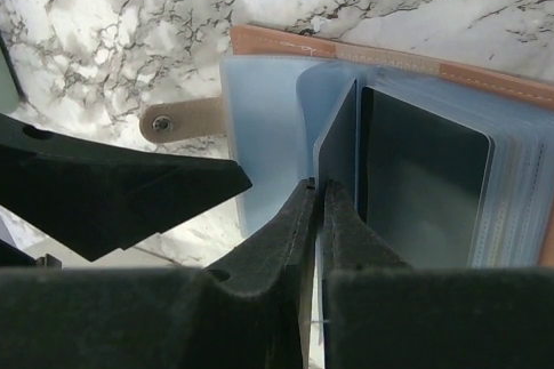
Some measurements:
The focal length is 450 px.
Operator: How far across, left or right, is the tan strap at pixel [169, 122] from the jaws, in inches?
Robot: It comes to 3.2 inches left.
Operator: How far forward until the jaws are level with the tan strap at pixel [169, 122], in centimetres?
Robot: 7.1 centimetres in the pointing direction.
